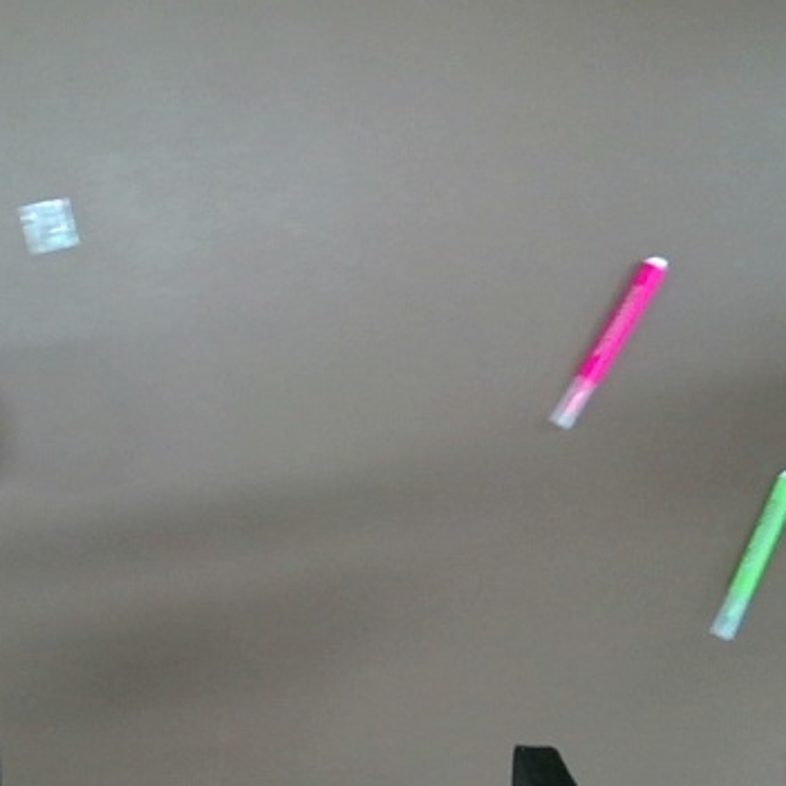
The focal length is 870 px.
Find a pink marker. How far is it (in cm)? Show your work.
Pixel: (648, 281)
Opposite edges: (559, 426), (660, 258)
Apparent size = sqrt((660 - 559)^2 + (426 - 258)^2) = 196 px
Physical size ≈ 13.0 cm
Depth = focal length * physical size / apparent size = 870 * 13.0 / 196 = 57.7 cm
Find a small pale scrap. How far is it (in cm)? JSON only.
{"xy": [50, 227], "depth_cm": 51.4}
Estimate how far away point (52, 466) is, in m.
0.54
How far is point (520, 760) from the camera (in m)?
0.14
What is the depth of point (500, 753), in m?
0.62
